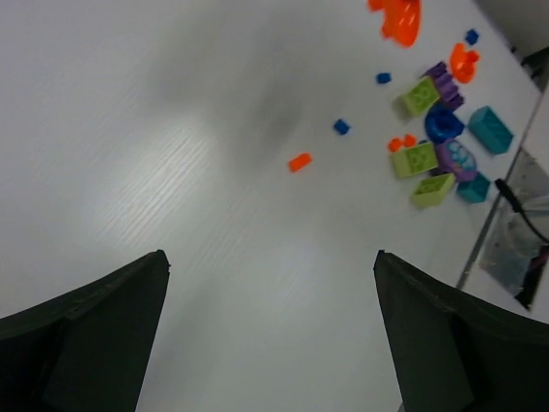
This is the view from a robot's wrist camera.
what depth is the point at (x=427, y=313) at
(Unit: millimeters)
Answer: Roughly 93 millimeters.
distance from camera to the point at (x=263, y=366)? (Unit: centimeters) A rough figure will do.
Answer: Maybe 36 centimeters.
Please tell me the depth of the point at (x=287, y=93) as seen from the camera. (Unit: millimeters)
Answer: It's roughly 404 millimeters from the lens.
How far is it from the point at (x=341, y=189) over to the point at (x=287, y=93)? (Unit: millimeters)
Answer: Close to 118 millimeters.
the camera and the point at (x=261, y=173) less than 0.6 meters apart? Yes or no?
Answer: yes
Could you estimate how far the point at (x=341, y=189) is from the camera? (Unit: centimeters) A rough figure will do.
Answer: Roughly 42 centimeters from the viewpoint.
